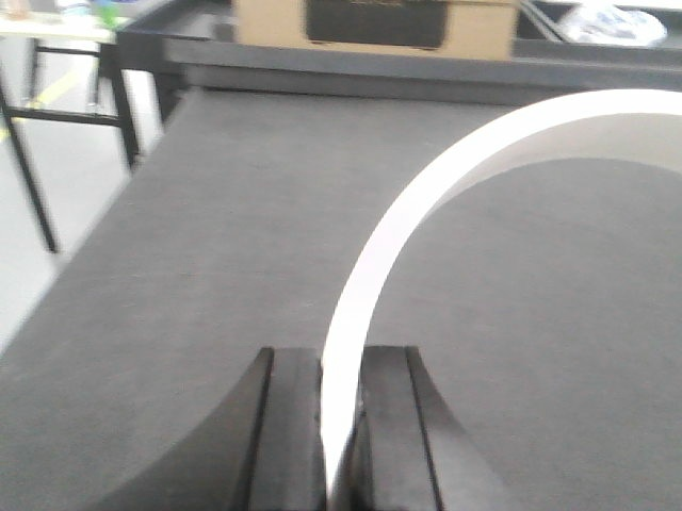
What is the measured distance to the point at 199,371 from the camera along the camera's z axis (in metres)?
0.439

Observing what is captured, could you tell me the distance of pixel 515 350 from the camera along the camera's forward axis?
469mm

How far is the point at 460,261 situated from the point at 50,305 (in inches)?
16.16

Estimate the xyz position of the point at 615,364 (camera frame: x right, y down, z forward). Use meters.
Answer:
(0.247, 0.117, 0.462)

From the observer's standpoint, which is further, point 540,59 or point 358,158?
point 540,59

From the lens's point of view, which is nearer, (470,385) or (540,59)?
(470,385)

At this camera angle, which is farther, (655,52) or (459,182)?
(655,52)

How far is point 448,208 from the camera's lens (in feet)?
2.105

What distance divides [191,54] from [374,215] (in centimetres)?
48.8

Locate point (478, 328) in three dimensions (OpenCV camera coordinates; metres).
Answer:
(0.137, 0.091, 0.489)

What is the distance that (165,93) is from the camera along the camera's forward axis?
147.1cm

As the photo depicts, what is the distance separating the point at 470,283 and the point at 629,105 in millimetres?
416

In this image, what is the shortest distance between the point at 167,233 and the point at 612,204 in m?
0.550

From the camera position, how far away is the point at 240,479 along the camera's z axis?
2.75 inches

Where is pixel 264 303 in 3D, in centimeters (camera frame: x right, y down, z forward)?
(-6.2, 7.1, 50.7)

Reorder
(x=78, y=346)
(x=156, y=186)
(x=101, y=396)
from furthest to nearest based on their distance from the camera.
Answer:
(x=156, y=186), (x=78, y=346), (x=101, y=396)

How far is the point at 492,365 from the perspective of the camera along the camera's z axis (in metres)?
0.454

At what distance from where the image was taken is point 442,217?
63.7cm

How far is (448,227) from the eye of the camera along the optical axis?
0.626 m

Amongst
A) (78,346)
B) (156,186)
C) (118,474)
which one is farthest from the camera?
(156,186)

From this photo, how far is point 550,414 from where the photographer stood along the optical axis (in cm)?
41.6

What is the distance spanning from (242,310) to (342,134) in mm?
407

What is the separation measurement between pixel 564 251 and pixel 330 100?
495 millimetres
